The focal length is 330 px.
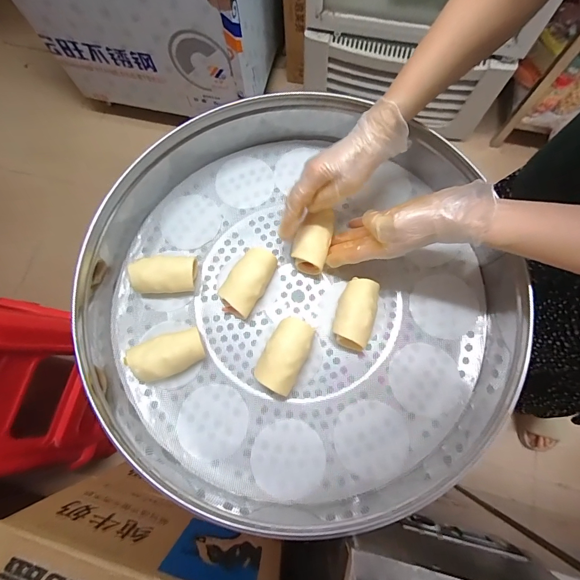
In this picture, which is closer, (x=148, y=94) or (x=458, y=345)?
(x=458, y=345)

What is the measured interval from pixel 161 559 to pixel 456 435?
42.2 cm

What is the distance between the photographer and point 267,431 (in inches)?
16.28

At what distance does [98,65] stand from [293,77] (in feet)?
2.291

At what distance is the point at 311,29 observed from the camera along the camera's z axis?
101.5cm

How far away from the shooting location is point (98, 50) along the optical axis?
40.27 inches

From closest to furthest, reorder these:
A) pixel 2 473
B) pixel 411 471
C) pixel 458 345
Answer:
pixel 411 471 → pixel 458 345 → pixel 2 473

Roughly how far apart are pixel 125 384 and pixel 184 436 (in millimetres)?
102

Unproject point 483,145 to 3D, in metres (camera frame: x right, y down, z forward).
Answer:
(0.747, -0.557, 1.279)

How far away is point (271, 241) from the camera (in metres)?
0.486

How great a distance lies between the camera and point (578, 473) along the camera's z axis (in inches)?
39.05

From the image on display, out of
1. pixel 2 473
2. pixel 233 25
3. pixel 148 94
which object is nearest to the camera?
pixel 2 473

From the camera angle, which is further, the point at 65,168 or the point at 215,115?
the point at 65,168

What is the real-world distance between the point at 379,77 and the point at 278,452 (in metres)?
1.181

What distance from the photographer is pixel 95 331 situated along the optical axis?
446 millimetres

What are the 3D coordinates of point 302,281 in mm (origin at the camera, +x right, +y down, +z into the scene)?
(17, -12, 471)

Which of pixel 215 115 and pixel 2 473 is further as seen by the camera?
pixel 2 473

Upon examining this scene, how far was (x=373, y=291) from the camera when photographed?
41.8 cm

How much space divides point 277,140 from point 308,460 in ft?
1.515

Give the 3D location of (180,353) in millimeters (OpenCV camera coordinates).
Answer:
(-135, 77, 406)

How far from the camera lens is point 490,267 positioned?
1.445ft

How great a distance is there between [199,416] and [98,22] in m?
1.144

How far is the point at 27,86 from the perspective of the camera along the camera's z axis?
134.7 cm
